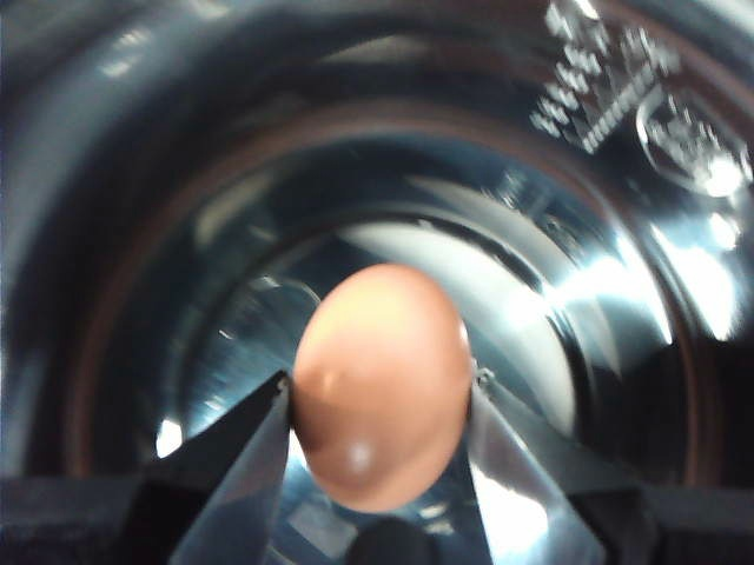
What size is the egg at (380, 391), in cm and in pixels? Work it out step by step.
True size: about 5.6 cm
Endpoints: (371, 510), (391, 264)
Apparent size = sqrt((391 - 371)^2 + (510 - 264)^2) = 247 px
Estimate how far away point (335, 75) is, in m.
0.157
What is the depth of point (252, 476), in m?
0.099
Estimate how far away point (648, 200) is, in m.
0.142
